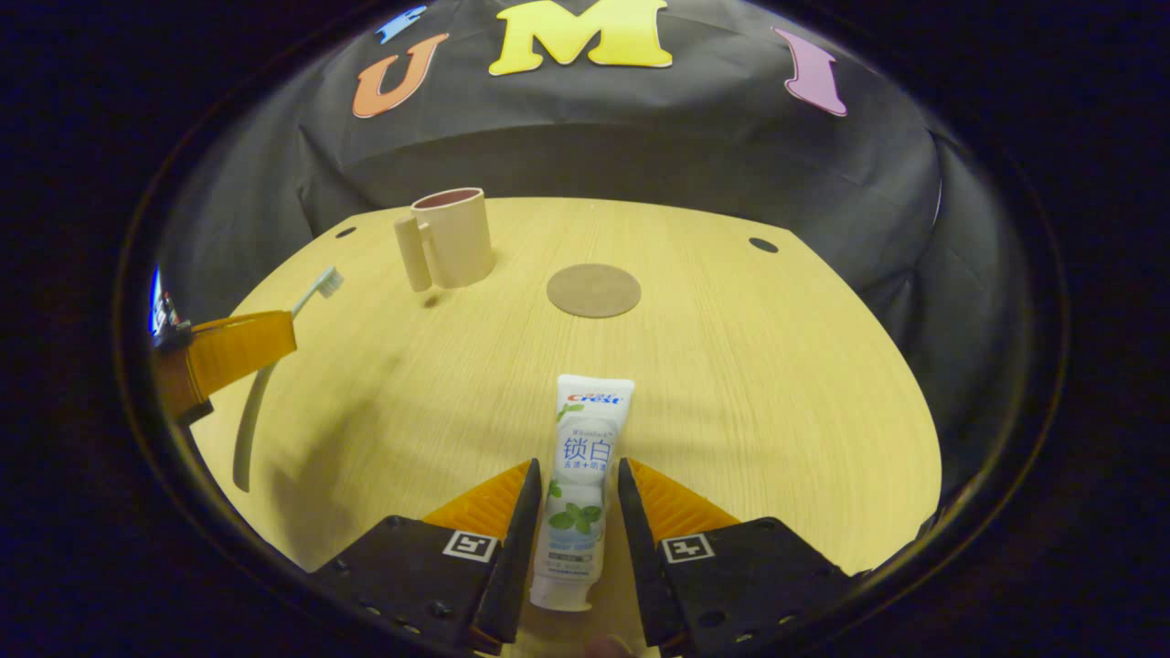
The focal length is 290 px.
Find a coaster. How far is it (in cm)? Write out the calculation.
Location: (593, 290)
Endpoints: (546, 291), (641, 291)
Apparent span = 641 − 546 = 95 px
Real span ≈ 9.2 cm
Distance = focal length × real span / apparent span = 290 × 9.2 / 95 = 28.1 cm
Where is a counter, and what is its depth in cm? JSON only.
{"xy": [777, 384], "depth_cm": 19.9}
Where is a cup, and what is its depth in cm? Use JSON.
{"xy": [452, 238], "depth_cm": 23.2}
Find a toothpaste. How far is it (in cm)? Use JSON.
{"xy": [585, 466], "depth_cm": 13.4}
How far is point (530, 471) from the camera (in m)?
0.13
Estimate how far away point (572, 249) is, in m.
0.34
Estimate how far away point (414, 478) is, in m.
0.14
